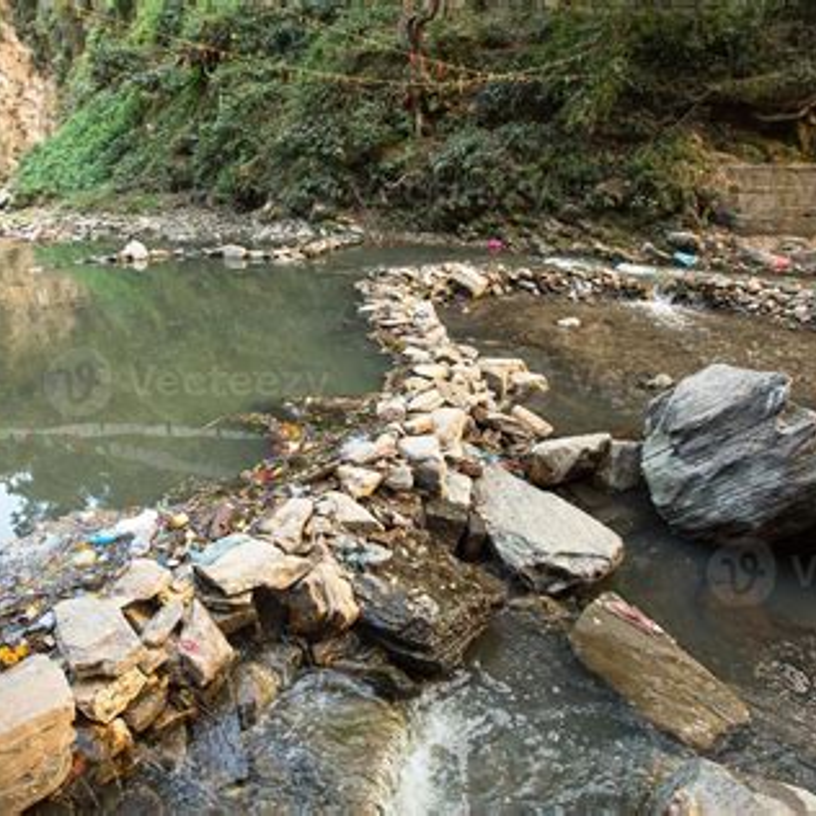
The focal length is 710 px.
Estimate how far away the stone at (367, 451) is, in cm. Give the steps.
Endpoints: (338, 453), (395, 447)
True span ≈ 29.3 cm
Apparent span = sqrt((395 - 338)^2 + (453 - 447)^2) = 57 px
Distance = focal length * true span / apparent span = 710 * 29.3 / 57 = 365.0 cm
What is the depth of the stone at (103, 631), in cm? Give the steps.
Endpoints: (55, 641), (142, 641)
True span ≈ 27.8 cm
Apparent span = 142 - 55 = 87 px
Distance = focal length * true span / apparent span = 710 * 27.8 / 87 = 226.9 cm
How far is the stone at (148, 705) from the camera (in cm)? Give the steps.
Endpoints: (168, 682), (127, 726)
True span ≈ 19.0 cm
Apparent span = sqrt((168 - 127)^2 + (726 - 682)^2) = 60 px
Distance = focal length * true span / apparent span = 710 * 19.0 / 60 = 224.8 cm
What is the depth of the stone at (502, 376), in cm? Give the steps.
Endpoints: (479, 367), (527, 367)
True span ≈ 36.4 cm
Apparent span = 527 - 479 = 48 px
Distance = focal length * true span / apparent span = 710 * 36.4 / 48 = 538.4 cm
